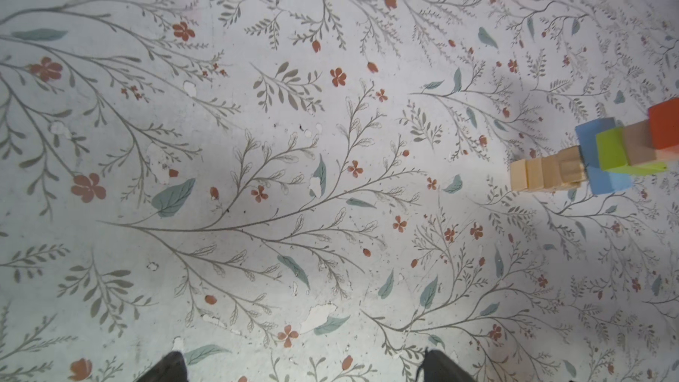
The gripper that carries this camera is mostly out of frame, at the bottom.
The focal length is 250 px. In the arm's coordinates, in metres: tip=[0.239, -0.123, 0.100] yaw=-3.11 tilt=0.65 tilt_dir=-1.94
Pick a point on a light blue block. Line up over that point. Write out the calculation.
Light blue block: at (606, 182)
Where the gripper would land: (268, 311)
Error right in the image ≈ 0.272 m
Error up in the image ≈ 0.094 m
Image right, in the arm's axes = (cos(yaw), sin(yaw)) = (cos(-3.11), sin(-3.11)) = (-1.000, -0.032)
Image up, in the arm's axes = (-sin(yaw), cos(yaw)) = (0.032, -1.000)
Move = error right × image right + error up × image up = 0.272 × (-1.000, -0.032) + 0.094 × (0.032, -1.000) = (-0.269, -0.103) m
Target = tip + move = (0.239, -0.123) + (-0.269, -0.103) = (-0.030, -0.226) m
Distance to move = √((-0.269)² + (-0.103)²) = 0.288 m
Lined up already (within 0.02 m)? 0.288 ≥ 0.02, so no
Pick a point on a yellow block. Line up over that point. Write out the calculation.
Yellow block: at (519, 178)
Where the gripper would land: (268, 311)
Error right in the image ≈ 0.268 m
Error up in the image ≈ 0.116 m
Image right, in the arm's axes = (cos(yaw), sin(yaw)) = (cos(-3.11), sin(-3.11)) = (-1.000, -0.032)
Image up, in the arm's axes = (-sin(yaw), cos(yaw)) = (0.032, -1.000)
Move = error right × image right + error up × image up = 0.268 × (-1.000, -0.032) + 0.116 × (0.032, -1.000) = (-0.264, -0.125) m
Target = tip + move = (0.239, -0.123) + (-0.264, -0.125) = (-0.025, -0.248) m
Distance to move = √((-0.264)² + (-0.125)²) = 0.292 m
Lined up already (within 0.02 m)? 0.292 ≥ 0.02, so no
